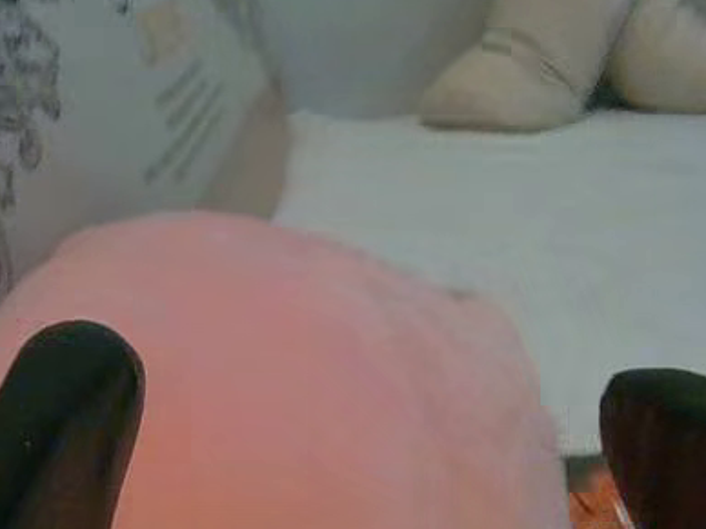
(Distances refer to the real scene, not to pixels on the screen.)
- I'd like to know the distance between pixel [215, 286] and pixel [302, 368].
- 54 mm
- Compared with pixel [470, 373], is pixel [253, 337] farther from the camera? (yes/no)
- No
- How far is pixel [215, 286] from where the picture was taken?
- 238 mm
- camera to pixel [28, 235] distance pls
- 347 mm
